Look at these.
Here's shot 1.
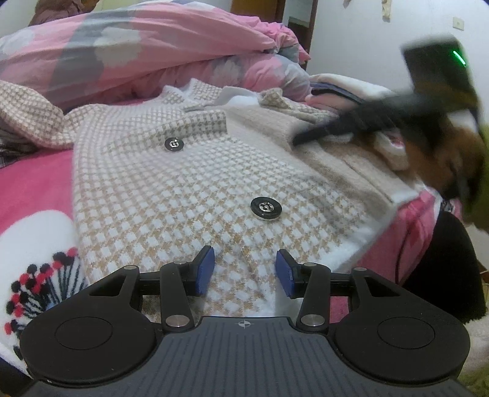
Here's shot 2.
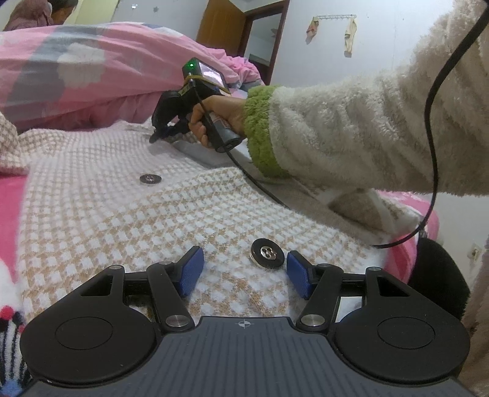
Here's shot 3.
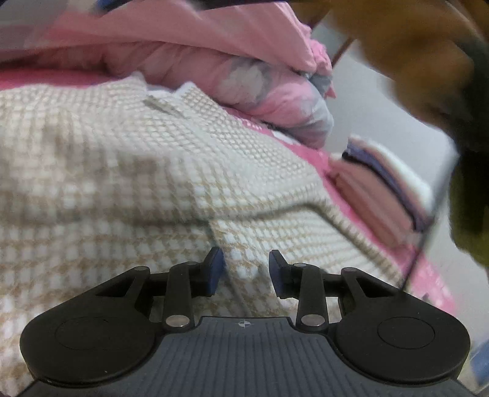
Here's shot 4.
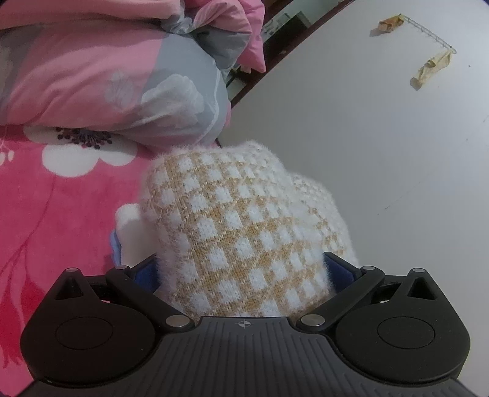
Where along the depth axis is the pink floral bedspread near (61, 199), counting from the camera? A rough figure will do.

Somewhere near 22 cm.

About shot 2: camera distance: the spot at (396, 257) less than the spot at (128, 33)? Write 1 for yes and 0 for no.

1

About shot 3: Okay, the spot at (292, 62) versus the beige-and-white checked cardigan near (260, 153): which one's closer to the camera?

That would be the beige-and-white checked cardigan near (260, 153).

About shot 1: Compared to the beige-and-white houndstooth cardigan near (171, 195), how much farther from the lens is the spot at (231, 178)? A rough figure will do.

The spot at (231, 178) is farther by 4 cm.

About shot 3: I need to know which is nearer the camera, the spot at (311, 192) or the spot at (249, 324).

Pretty sure it's the spot at (249, 324).

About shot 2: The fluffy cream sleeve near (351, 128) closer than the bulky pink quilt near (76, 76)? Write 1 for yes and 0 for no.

1

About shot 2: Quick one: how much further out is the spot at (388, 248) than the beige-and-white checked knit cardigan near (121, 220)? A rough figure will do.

The gap is 7 cm.

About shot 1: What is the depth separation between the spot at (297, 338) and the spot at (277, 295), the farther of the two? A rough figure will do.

About 8 cm.

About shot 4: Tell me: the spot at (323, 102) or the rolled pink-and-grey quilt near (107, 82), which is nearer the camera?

Closer: the rolled pink-and-grey quilt near (107, 82)

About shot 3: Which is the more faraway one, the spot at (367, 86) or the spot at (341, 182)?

The spot at (367, 86) is deeper.

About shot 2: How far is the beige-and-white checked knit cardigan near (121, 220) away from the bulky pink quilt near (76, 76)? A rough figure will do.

It comes to 46 cm.

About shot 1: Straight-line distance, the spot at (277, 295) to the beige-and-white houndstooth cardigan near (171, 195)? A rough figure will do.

My estimate is 12 cm.

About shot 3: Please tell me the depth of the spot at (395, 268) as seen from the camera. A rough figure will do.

I'd say 28 cm.

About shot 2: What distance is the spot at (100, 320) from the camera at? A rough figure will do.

It's about 5 cm away.

